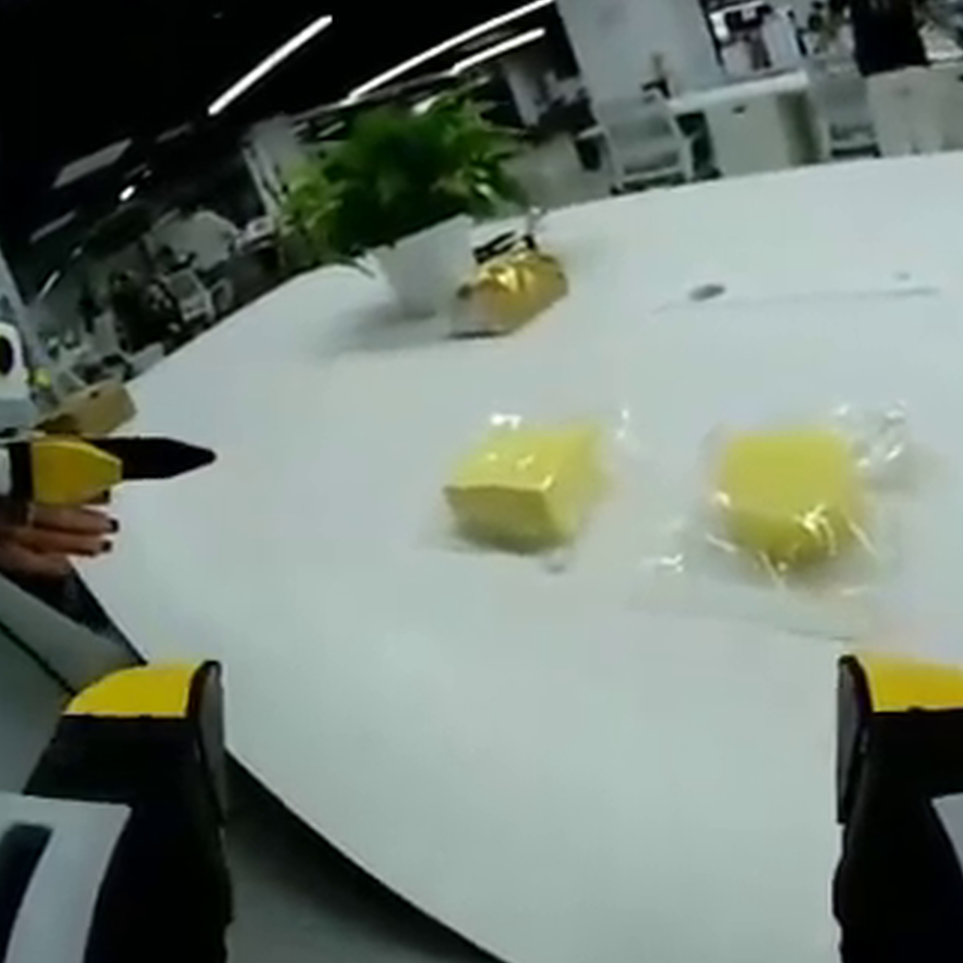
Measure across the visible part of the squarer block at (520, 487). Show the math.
Physical size ~ 10.1 cm
Edge pixels: (447, 487), (602, 487)
Apparent size = 602 - 447 = 155 px
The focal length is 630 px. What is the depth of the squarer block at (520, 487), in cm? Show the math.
Depth = focal length * physical size / apparent size = 630 * 10.1 / 155 = 41.1 cm
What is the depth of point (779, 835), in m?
0.176
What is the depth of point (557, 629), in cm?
31.9
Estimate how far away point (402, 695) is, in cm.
30.8
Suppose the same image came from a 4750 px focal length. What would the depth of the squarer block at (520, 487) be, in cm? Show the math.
Depth = focal length * physical size / apparent size = 4750 * 10.1 / 155 = 309.5 cm
